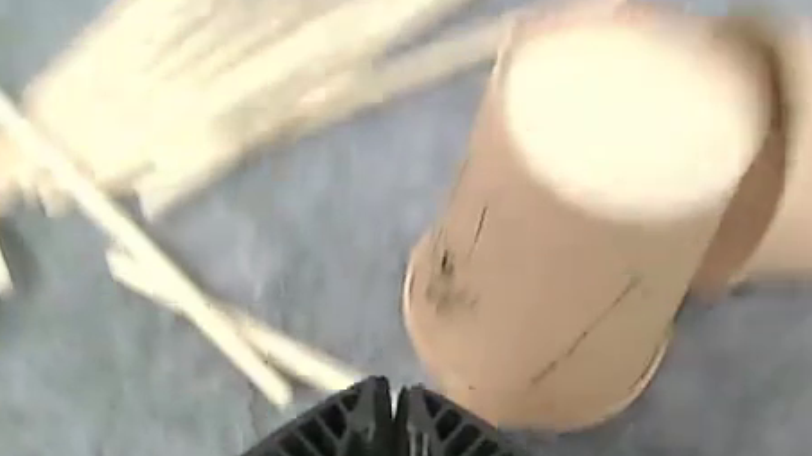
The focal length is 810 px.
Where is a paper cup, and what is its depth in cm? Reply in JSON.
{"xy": [613, 144], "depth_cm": 15.1}
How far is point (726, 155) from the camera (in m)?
0.153
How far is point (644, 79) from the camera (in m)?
0.159
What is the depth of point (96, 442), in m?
0.206
